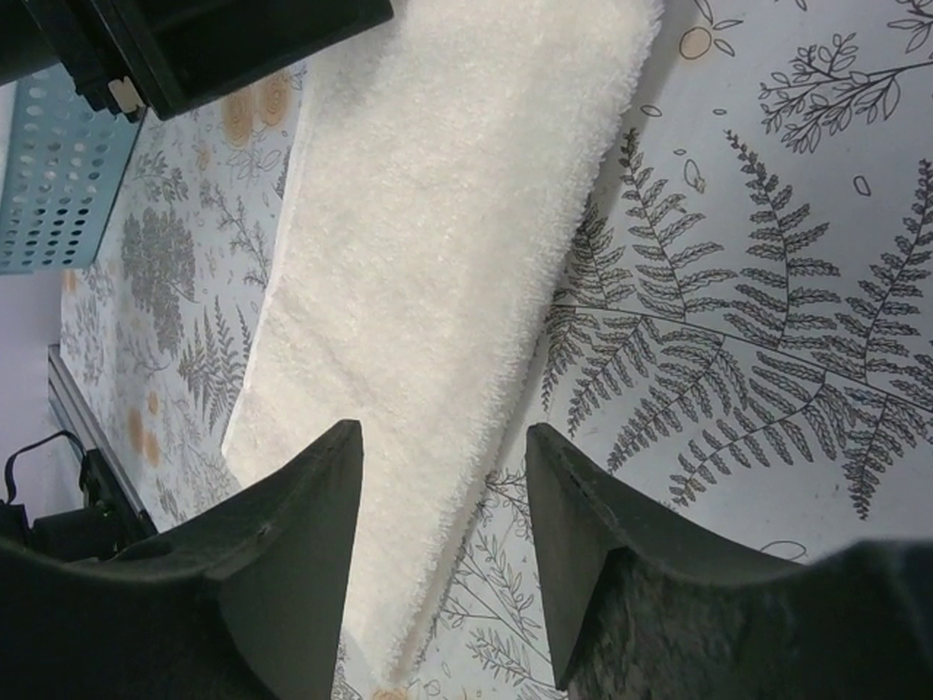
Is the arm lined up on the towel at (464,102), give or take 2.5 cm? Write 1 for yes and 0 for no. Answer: 1
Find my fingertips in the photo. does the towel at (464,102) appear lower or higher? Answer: higher
